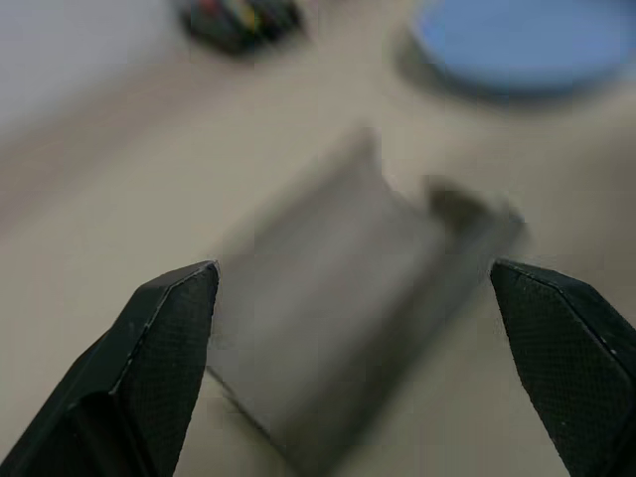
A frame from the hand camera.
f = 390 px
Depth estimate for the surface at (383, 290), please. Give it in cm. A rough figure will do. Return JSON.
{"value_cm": 19}

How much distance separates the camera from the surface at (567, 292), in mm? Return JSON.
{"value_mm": 74}

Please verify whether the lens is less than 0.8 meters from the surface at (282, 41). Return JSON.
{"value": true}

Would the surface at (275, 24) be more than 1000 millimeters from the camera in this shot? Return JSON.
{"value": false}

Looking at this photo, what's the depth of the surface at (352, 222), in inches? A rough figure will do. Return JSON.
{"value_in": 9}

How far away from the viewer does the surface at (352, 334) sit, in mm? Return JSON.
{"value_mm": 182}

